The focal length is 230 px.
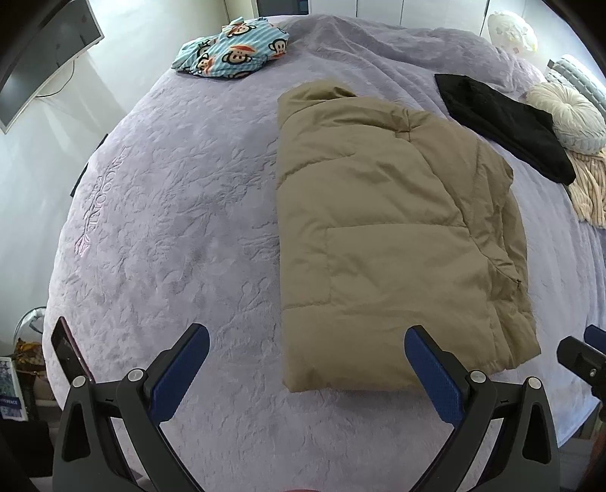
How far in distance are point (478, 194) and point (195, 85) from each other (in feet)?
2.034

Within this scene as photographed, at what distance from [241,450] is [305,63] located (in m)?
0.756

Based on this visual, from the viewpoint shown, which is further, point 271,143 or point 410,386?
point 271,143

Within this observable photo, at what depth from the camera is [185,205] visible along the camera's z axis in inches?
11.53

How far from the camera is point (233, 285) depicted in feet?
0.828

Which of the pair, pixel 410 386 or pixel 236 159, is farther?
pixel 236 159

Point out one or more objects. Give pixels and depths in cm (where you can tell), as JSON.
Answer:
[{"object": "blue monkey-print garment", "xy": [231, 51]}, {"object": "lavender bedspread", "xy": [171, 212], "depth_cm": 28.9}, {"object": "dark monitor", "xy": [42, 57]}, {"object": "tan puffer jacket", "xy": [386, 235], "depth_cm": 16.2}]

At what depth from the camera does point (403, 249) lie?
6.17 inches

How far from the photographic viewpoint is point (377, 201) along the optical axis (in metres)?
0.171

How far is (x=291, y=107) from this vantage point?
0.249 metres

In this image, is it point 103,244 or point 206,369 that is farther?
point 103,244

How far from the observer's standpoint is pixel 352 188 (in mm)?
178

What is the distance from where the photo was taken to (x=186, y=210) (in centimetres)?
28.9

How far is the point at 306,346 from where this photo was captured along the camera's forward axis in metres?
0.148

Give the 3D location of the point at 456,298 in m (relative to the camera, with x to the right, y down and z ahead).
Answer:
(0.110, 0.031, 0.143)

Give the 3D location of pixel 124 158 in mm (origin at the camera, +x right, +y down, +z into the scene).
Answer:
(-360, -196, 334)

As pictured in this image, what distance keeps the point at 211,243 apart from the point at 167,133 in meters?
0.288

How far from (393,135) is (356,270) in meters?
0.142
